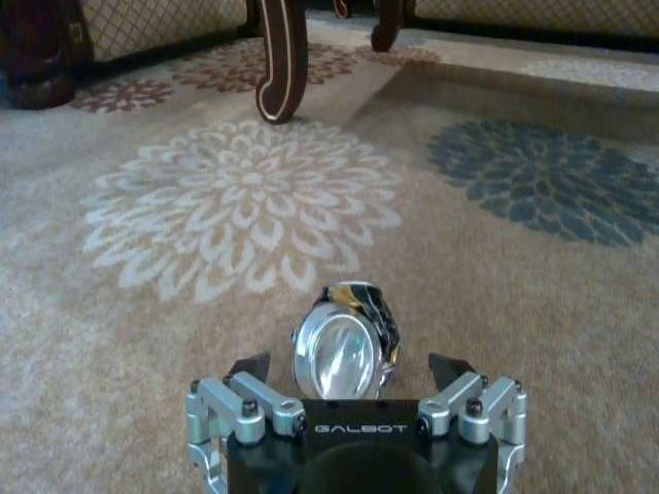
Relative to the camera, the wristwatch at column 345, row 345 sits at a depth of 21.6 centimeters.
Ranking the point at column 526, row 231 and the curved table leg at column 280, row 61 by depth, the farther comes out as the curved table leg at column 280, row 61.
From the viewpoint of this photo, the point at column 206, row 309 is 32.3 centimeters away.
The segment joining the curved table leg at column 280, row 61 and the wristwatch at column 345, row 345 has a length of 52.7 centimeters.
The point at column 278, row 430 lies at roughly 12.8 centimeters from the camera.
